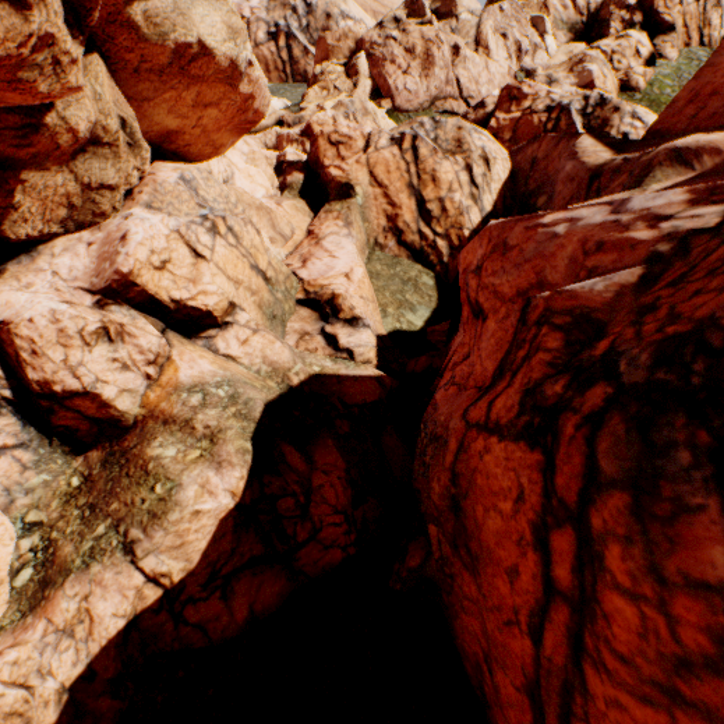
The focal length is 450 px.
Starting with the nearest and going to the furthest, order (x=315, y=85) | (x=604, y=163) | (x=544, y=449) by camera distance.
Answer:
(x=544, y=449)
(x=604, y=163)
(x=315, y=85)

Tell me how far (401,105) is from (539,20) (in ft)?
74.8

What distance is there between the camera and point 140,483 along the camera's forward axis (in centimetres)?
1130

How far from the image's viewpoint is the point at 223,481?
37.1 ft

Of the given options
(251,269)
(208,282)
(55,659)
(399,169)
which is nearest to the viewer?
(55,659)

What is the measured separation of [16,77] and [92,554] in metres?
10.6

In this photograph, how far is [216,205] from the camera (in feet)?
54.9

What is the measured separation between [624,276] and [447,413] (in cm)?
474

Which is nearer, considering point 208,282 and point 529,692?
point 529,692

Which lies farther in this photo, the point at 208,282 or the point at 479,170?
the point at 479,170

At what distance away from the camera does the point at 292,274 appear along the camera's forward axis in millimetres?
19256

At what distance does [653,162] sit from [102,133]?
18.4 m

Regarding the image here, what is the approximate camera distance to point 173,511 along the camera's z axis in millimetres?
10610

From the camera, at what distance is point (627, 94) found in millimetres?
44119

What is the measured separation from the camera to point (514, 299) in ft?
31.2

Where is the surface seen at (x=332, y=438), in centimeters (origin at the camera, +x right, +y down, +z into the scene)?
(-90, 241, 1373)

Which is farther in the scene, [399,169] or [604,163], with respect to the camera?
[399,169]

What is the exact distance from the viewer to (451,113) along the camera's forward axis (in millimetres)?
37105

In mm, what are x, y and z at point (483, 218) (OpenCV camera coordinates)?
(6933, -8108, 25865)

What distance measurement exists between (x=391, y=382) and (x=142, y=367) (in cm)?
819

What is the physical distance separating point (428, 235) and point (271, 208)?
8.54m

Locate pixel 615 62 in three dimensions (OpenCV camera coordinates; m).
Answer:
(25.30, -29.69, 45.86)

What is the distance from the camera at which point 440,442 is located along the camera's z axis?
33.4 feet
